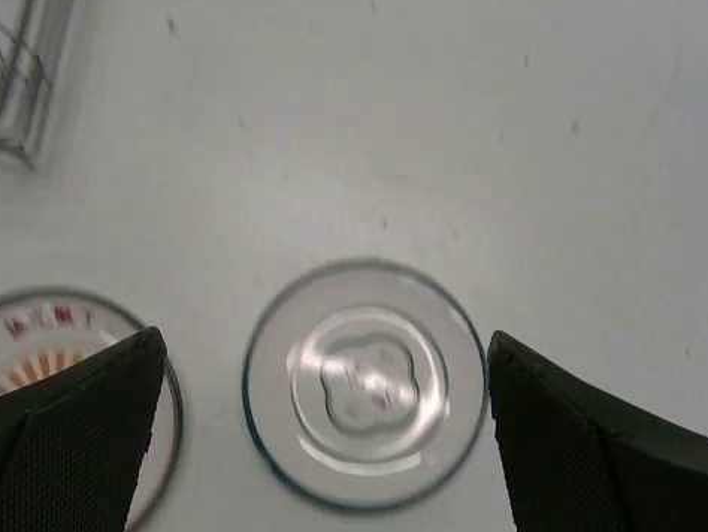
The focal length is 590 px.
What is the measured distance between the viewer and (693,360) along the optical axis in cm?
47.8

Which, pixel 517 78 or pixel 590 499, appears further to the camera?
pixel 517 78

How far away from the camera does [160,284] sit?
46.3 centimetres

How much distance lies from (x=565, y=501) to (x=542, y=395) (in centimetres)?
1.9

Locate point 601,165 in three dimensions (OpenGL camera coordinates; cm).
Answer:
(21.6, 8.8, -51.3)

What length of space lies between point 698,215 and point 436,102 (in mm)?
248

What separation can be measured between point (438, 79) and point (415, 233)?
0.473 ft

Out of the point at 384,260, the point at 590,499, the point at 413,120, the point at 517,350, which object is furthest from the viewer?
the point at 413,120

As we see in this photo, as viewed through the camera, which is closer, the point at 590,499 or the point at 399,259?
the point at 590,499

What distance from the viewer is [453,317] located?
471 mm

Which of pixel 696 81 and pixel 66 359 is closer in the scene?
pixel 66 359

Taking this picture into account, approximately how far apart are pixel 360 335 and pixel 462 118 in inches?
8.27

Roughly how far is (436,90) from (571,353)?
0.826 feet

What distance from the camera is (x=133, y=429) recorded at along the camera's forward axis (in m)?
0.129

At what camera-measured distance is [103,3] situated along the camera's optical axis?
1.704ft

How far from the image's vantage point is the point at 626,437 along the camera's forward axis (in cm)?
8.2

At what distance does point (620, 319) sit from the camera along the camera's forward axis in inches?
18.94

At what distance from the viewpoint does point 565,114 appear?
1.712 ft

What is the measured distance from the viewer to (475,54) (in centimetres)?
53.0

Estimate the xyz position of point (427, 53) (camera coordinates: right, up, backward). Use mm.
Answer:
(66, 190, -527)

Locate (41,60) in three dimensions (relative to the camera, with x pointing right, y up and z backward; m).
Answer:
(-0.271, 0.178, -0.503)

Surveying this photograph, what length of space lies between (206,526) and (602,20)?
55.6cm

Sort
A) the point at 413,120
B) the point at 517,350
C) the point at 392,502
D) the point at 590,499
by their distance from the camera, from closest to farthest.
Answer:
the point at 590,499, the point at 517,350, the point at 392,502, the point at 413,120
